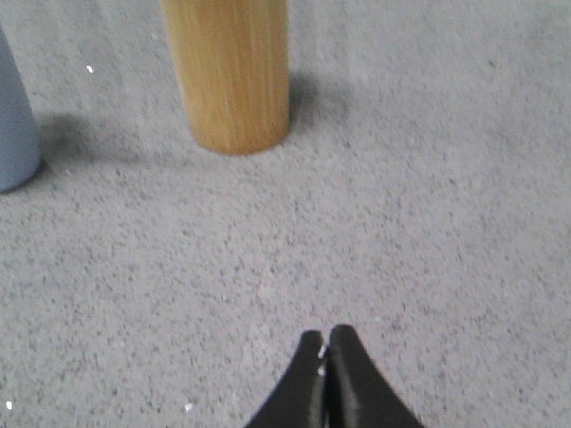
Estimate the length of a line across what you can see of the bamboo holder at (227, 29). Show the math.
Actual size ~ 7.5 cm
Edges: (176, 69), (287, 67)
Size in pixels = sqrt((287 - 176)**2 + (69 - 67)**2) = 111 px
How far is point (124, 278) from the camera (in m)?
0.31
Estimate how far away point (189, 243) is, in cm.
33.3
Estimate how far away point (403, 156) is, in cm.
39.9
